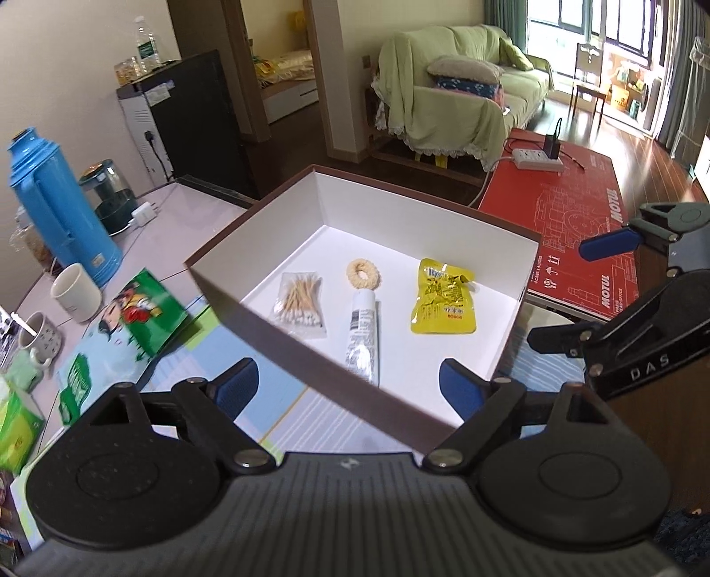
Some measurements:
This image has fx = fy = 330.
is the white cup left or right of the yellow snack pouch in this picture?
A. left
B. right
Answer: A. left
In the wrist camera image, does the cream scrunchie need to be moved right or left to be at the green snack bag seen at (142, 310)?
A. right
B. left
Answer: B. left
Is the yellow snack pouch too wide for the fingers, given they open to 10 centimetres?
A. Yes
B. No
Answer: B. No
